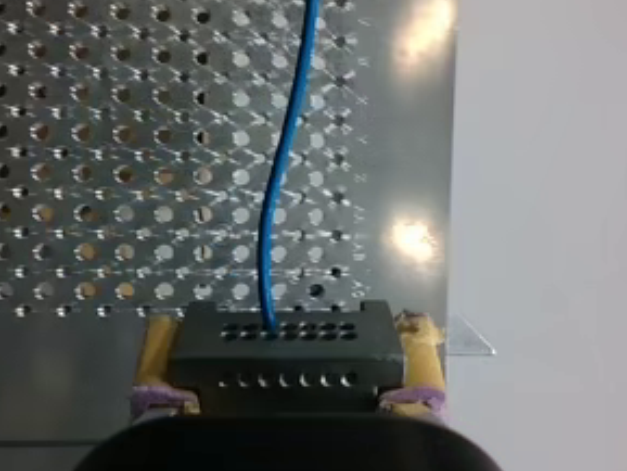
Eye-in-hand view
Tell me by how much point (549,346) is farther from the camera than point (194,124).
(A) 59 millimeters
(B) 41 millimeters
A
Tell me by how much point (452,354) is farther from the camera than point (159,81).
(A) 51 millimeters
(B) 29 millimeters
A
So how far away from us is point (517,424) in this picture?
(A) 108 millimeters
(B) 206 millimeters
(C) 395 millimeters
C
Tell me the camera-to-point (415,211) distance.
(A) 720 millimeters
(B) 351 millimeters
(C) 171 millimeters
B
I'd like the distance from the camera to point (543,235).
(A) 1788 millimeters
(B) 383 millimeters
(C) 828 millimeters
B
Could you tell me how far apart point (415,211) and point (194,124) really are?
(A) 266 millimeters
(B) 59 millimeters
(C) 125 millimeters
C
